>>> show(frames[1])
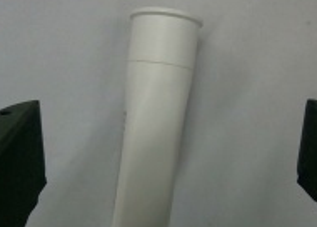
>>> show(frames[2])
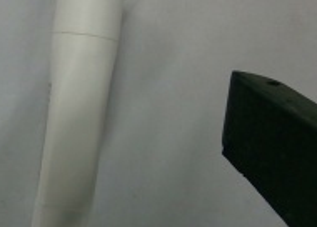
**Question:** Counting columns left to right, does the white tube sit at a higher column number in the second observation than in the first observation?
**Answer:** no

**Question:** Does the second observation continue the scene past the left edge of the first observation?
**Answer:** no

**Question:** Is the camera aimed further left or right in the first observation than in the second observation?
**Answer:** left

